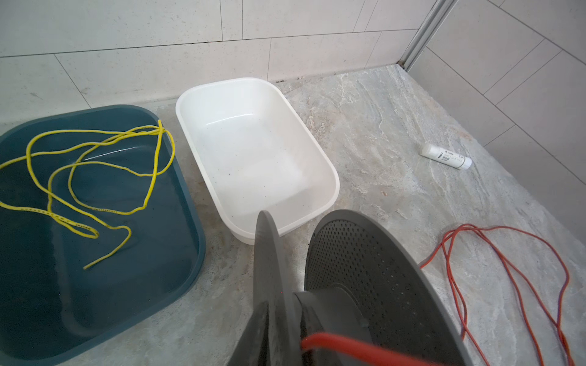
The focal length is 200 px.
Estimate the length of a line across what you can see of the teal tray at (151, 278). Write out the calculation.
Real size ≈ 24.4 cm
Edges: (102, 107), (102, 342)
Size in the image = 342 − 107 = 235 px
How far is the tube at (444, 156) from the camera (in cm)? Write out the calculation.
Real size ≈ 10.4 cm
Edges: (420, 147), (470, 166)
Size in the image = √((470 − 420)² + (166 − 147)²) = 53 px
Distance = focal length × real size / size in the image = 200 × 10.4 / 53 = 39.2 cm
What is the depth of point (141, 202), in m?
0.27
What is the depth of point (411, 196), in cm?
37.4
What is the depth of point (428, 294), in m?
0.09
